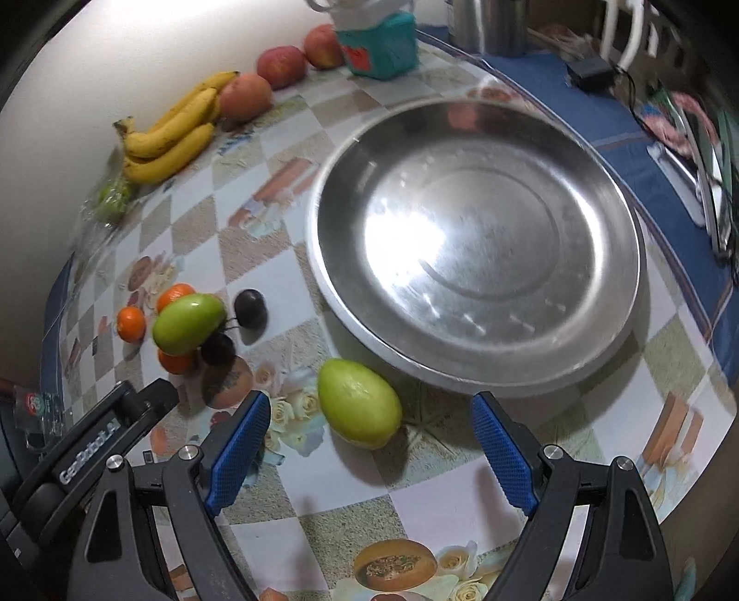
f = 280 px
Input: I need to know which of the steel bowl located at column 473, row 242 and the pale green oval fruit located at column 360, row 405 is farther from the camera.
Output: The steel bowl
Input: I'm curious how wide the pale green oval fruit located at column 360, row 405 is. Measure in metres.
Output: 0.051 metres
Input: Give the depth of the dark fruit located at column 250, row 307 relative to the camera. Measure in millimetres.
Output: 181 millimetres
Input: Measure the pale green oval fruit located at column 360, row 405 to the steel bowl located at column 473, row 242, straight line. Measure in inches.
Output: 5.0 inches
